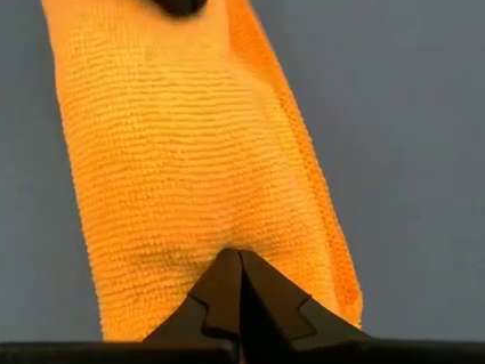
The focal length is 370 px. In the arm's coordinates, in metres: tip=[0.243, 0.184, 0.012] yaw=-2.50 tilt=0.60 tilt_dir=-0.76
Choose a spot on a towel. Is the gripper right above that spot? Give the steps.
Towel: at (199, 179)
Spot straight below the gripper: (235, 269)
Offset right in the picture ≈ -0.009 m
Offset up in the picture ≈ 0.022 m
Picture right, in the arm's axes = (cos(yaw), sin(yaw)) = (cos(-2.50), sin(-2.50)) = (-0.801, -0.598)
Picture up, in the arm's axes = (-sin(yaw), cos(yaw)) = (0.598, -0.801)
Move = offset right × picture right + offset up × picture up = -0.009 × (-0.801, -0.598) + 0.022 × (0.598, -0.801) = (0.020, -0.012) m
New position = tip + move = (0.243, 0.184) + (0.020, -0.012) = (0.263, 0.172) m
Distance to move = √(0.020² + (-0.012)²) = 0.023 m
Lined up (within 0.02 m)? 0.023 ≥ 0.02, so no
